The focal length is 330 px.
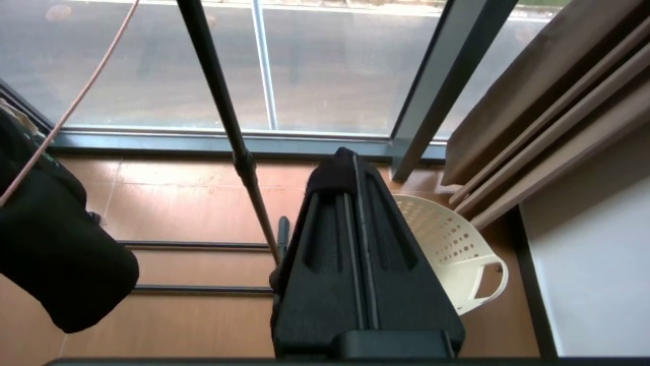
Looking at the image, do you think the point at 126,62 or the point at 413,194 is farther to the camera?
the point at 413,194

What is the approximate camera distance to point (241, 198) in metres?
1.24

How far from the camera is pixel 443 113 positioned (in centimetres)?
94.5

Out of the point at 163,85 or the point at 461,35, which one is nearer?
the point at 461,35

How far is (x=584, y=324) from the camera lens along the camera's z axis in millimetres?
943

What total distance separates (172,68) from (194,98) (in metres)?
0.14

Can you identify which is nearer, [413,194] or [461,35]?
[461,35]

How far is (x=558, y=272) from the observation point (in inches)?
40.62

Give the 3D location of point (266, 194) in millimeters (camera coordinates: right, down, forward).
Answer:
(-213, 38, 1233)

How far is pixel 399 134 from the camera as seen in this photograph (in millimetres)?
1190

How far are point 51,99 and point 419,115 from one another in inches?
48.59

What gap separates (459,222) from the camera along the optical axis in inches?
39.53

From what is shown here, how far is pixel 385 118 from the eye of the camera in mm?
1216

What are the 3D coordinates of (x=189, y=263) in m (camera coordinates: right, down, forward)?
(-0.460, 0.271, 1.122)

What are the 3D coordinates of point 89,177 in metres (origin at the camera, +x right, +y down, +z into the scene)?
(-0.884, -0.028, 1.227)

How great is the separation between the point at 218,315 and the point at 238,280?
4.94 inches

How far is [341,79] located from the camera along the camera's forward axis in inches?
40.83

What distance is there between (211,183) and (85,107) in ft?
1.68

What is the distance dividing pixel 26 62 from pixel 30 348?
35.65 inches

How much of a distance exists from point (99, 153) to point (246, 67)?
2.385 ft

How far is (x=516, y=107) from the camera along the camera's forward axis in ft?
2.78
